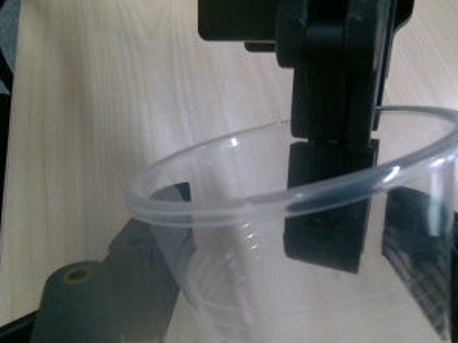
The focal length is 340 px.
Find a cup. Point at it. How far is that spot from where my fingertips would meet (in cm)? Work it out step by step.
Where the fingertips would meet: pixel (286, 212), depth ≈ 11.2 cm
Cup: pixel (317, 300), depth ≈ 7.2 cm
Forward = object depth − fingertip depth = 7.2 − 11.2 = -4.0 cm
Right of the fingertips ≈ 0.3 cm
Down from the fingertips ≈ 1.6 cm
Distance = √(forward² + right² + down²) = √((-4.0)² + 0.3² + 1.6²) = 4.3 cm
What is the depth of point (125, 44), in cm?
20.9
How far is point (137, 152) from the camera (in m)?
0.18
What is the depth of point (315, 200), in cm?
6.6
